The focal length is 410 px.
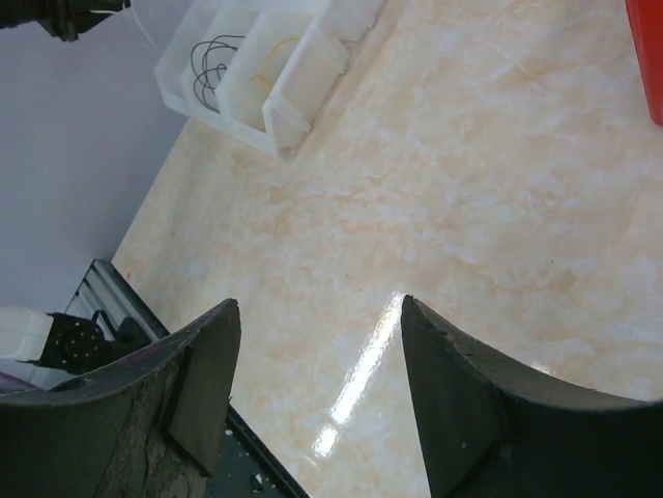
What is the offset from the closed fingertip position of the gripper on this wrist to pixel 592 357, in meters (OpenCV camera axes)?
(0.190, 0.055, 0.138)

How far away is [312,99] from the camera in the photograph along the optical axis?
51.1 centimetres

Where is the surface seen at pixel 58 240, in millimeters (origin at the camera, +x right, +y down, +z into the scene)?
(-489, -22, 719)

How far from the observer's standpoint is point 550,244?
326mm

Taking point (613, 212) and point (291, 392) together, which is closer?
point (613, 212)

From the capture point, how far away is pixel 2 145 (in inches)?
24.30

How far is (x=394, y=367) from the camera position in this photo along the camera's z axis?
36.9 centimetres

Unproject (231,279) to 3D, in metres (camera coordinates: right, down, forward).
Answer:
(-0.131, 0.036, 0.534)

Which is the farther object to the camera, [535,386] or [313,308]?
[313,308]

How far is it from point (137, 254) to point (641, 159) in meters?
0.69

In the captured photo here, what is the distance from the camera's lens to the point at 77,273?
76.3cm

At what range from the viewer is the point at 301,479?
15.18 inches

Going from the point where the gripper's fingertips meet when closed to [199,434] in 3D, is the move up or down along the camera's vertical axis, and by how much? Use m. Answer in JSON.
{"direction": "down", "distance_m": 0.024}

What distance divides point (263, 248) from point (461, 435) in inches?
17.69

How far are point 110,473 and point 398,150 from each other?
42.3cm

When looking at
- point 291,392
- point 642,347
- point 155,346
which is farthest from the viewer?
point 291,392

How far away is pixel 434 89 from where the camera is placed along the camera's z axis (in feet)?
1.45

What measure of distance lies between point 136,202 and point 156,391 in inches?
31.48

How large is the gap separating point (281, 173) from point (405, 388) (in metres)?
0.32

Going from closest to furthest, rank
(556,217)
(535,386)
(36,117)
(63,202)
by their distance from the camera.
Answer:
(535,386), (556,217), (36,117), (63,202)

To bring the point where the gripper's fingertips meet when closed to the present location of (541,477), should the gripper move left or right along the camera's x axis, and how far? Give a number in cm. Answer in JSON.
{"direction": "right", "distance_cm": 3.5}

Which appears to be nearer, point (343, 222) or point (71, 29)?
point (343, 222)

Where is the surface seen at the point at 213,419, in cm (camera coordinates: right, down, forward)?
(-3.3, 4.6, 11.2)

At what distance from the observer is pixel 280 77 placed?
47.3 cm

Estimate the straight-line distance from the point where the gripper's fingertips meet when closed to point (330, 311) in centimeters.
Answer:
28.2

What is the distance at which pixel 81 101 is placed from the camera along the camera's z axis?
66.3cm

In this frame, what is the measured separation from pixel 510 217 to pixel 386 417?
0.676ft
